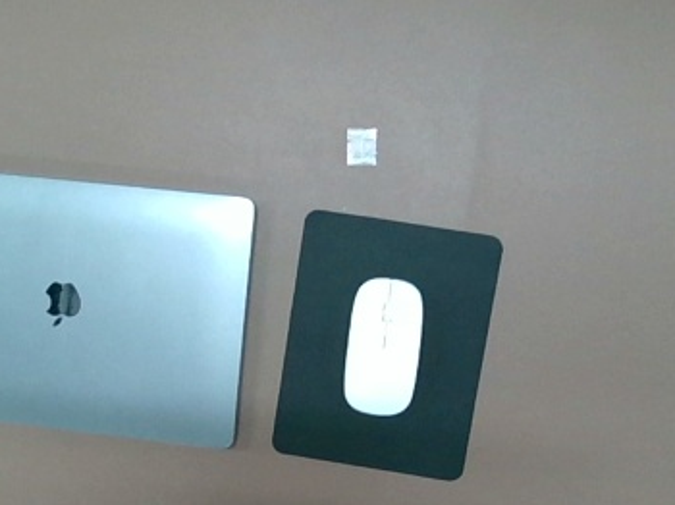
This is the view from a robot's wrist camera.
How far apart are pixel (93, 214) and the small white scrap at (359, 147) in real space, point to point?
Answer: 22.5 centimeters
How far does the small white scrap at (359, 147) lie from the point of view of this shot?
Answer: 62.0 centimeters
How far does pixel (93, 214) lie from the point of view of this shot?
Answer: 61.6 centimeters
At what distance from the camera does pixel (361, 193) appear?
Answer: 62.0 centimeters
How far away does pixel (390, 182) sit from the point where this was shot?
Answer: 62.0 centimeters
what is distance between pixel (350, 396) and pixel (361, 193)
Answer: 16.8 centimeters
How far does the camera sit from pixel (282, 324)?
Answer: 62.3 centimeters
